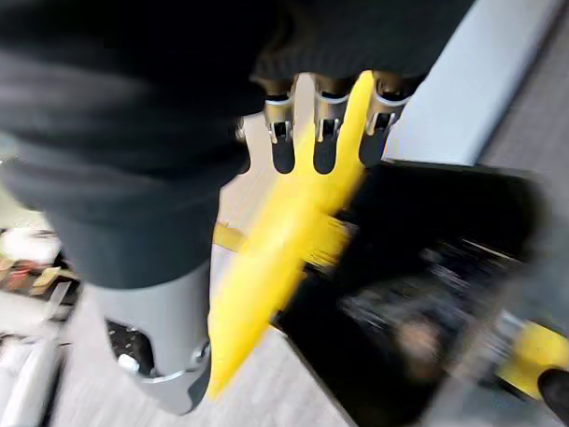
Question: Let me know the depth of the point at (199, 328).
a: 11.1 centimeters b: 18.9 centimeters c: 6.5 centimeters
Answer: c

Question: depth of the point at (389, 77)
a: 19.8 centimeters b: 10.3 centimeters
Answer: b

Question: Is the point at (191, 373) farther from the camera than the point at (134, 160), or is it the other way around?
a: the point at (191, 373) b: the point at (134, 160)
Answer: a

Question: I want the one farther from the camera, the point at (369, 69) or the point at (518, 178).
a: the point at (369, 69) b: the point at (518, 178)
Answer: b

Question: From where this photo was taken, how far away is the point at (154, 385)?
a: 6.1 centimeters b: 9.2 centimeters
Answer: a

